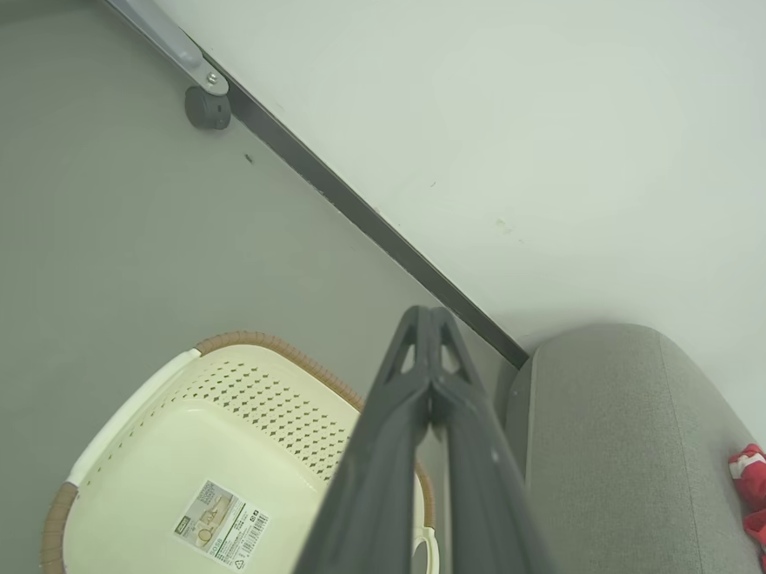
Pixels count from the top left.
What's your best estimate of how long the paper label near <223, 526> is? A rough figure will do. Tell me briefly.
About 90 mm, I think.

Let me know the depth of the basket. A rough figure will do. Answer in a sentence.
It's 442 mm away.

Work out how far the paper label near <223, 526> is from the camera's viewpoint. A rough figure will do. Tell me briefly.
459 mm from the camera.

